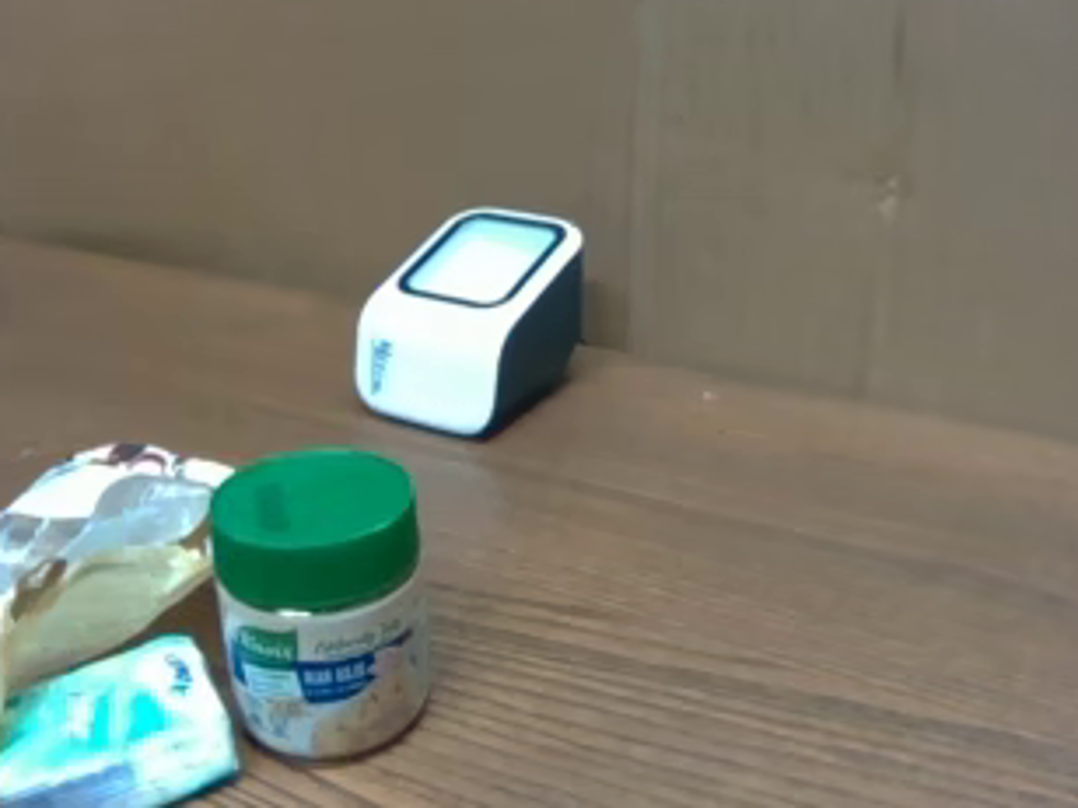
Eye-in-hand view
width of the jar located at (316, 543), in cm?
6.2
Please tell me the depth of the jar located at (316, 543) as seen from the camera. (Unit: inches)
13.4
